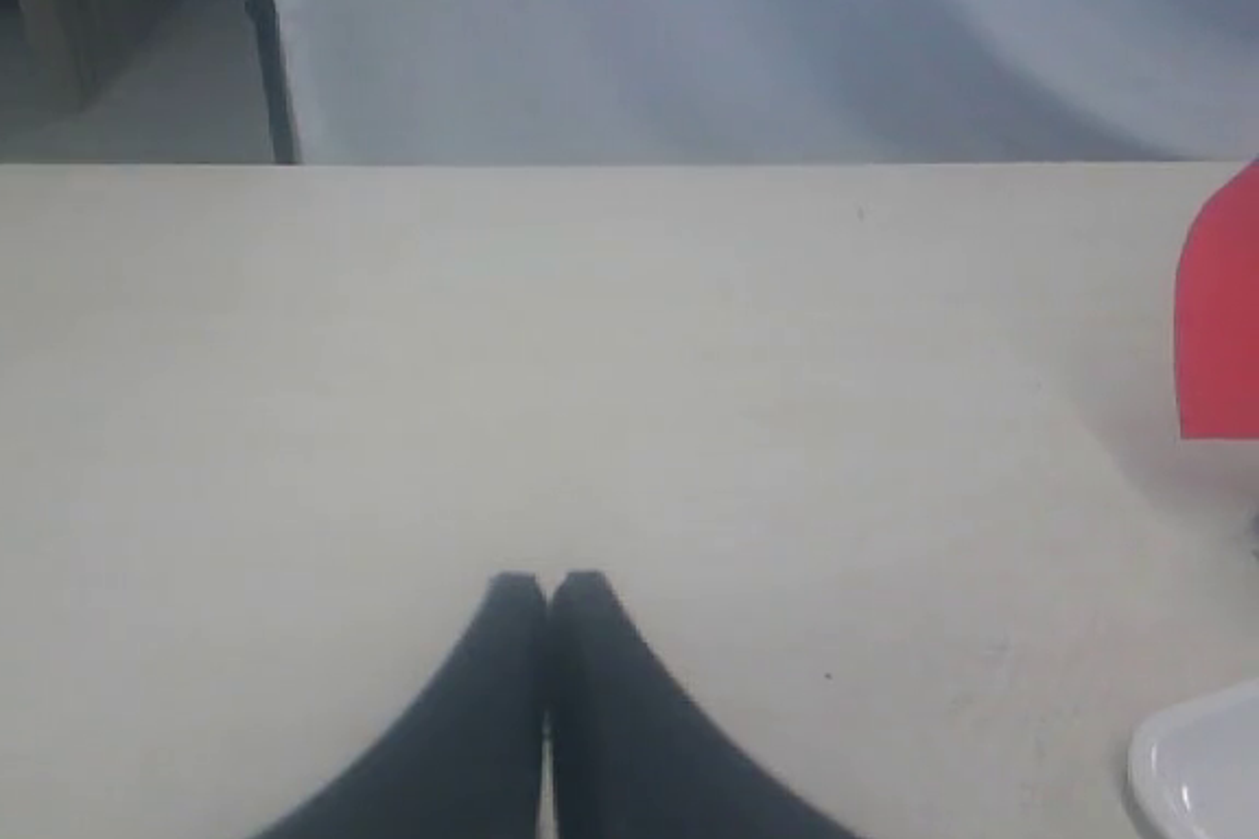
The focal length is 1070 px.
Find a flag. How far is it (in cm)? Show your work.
Position in the image: (1229, 337)
Edges: (1216, 193), (1216, 438)
Apparent span = 438 − 193 = 245 px
Actual span ≈ 8.6 cm
Depth = focal length × actual span ÷ apparent span = 1070 × 8.6 ÷ 245 = 37.6 cm
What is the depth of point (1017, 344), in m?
0.503
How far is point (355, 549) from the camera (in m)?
0.386
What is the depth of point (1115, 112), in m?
0.890
